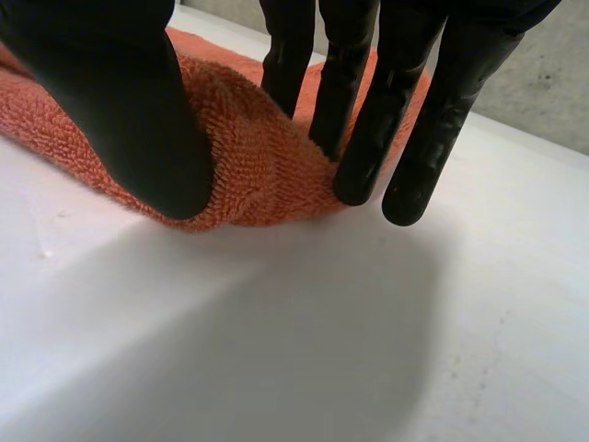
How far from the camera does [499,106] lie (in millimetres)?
555

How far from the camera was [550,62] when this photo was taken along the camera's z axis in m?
0.504

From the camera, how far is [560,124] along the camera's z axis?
51.7cm

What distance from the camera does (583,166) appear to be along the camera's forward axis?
46.1 cm

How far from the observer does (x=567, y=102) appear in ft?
1.659

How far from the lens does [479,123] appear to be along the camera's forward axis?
0.521 meters

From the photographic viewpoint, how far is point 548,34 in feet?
1.631

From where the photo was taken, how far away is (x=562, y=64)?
0.497 m
